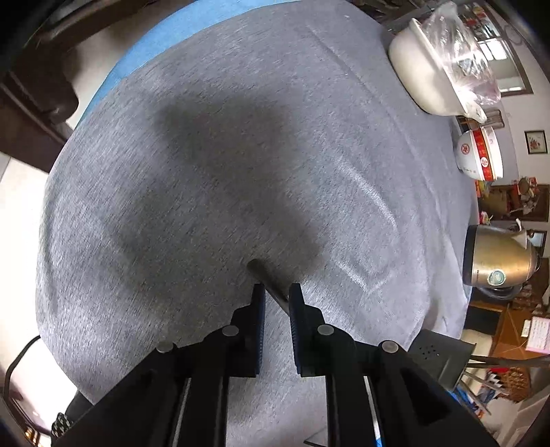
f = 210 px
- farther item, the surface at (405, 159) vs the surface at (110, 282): the surface at (405, 159)
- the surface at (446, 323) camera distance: 29.7cm
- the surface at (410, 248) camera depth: 19.0cm
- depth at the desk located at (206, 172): 10.1cm
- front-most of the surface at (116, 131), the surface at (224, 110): the surface at (116, 131)
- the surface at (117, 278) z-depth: 8.2cm
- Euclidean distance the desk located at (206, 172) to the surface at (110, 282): 7.6cm
